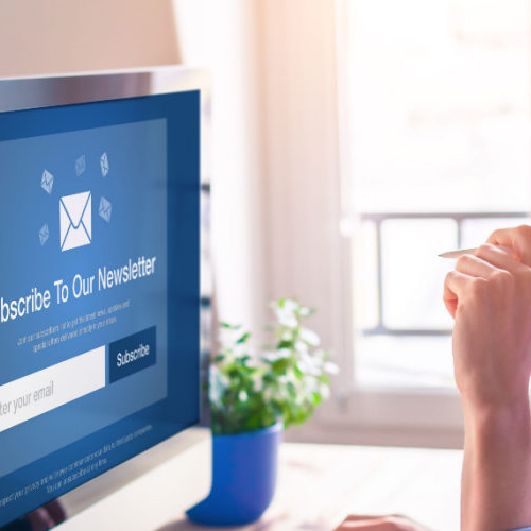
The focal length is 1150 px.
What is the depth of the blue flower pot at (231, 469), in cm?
173.0
